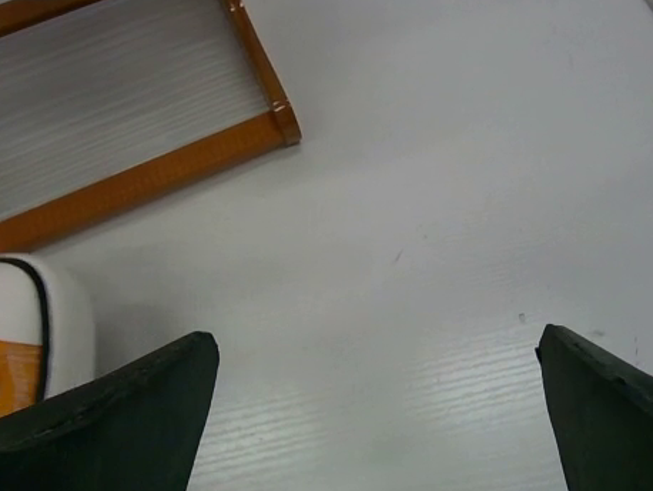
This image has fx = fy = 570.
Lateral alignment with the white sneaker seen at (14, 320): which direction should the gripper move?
Left.
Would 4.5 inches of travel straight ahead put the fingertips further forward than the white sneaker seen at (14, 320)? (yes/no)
Yes.
